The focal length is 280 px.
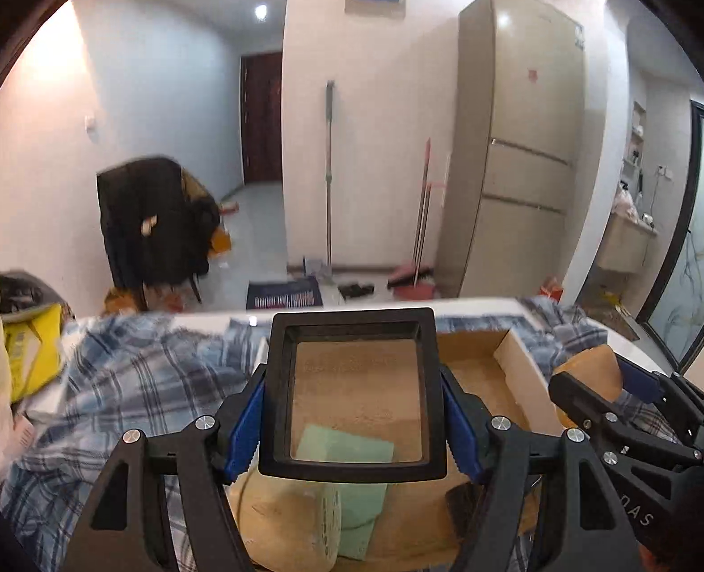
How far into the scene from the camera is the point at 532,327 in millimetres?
302

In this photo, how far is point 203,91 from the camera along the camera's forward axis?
86.04 inches

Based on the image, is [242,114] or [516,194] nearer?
[516,194]

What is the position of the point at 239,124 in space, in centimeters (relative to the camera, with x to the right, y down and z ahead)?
(-169.5, -245.7, 338.2)

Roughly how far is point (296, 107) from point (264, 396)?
1.532 m

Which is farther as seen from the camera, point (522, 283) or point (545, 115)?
point (522, 283)

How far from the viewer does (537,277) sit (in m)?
1.256

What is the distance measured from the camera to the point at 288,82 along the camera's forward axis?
114.0 cm

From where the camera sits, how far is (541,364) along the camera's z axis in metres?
0.234

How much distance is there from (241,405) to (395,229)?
1.596 metres

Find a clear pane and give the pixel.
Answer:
(353, 396)

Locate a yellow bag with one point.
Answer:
(32,347)

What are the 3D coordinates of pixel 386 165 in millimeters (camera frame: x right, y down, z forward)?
(188, -665, 1399)

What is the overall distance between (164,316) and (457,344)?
360 mm

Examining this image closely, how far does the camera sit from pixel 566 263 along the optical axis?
1291 mm

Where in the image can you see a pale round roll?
(291, 525)

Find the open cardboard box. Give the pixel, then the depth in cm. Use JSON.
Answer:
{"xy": [520, 360], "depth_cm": 22.0}

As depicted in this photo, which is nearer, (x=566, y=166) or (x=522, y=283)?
(x=566, y=166)

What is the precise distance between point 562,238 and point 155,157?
2276mm

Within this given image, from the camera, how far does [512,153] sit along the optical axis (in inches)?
35.89

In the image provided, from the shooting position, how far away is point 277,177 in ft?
12.701
